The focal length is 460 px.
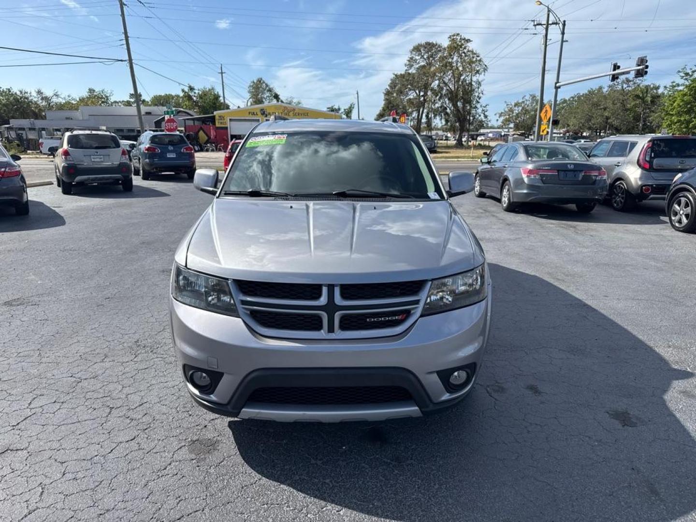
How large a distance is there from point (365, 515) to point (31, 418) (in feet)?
7.22

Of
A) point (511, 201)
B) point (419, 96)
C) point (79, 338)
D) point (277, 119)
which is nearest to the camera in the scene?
point (79, 338)

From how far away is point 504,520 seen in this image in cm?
215

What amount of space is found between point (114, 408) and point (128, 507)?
0.96 m

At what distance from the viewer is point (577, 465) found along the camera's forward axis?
2.53 m

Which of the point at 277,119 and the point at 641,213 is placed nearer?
the point at 277,119

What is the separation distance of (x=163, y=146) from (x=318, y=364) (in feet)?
54.9

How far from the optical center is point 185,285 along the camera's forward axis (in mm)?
2527

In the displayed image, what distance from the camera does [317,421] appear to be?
228 centimetres

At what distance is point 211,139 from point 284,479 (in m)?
53.2

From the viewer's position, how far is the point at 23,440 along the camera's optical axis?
106 inches

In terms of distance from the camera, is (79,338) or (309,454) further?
(79,338)

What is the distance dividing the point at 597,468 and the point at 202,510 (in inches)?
81.4

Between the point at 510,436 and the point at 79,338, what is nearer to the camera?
the point at 510,436

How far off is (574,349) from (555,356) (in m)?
0.26

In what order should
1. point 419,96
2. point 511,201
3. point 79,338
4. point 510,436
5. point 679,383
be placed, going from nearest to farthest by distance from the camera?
point 510,436, point 679,383, point 79,338, point 511,201, point 419,96

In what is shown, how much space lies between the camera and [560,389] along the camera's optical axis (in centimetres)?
330

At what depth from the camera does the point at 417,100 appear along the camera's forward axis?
212 feet

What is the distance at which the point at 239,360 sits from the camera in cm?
224

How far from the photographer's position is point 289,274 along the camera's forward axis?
2285 mm

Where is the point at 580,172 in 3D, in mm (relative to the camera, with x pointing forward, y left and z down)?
(9383, -4714, -1790)

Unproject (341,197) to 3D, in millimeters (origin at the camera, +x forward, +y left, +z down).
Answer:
(3398, 48, -464)

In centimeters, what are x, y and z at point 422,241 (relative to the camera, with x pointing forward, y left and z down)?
(265, -43, -11)
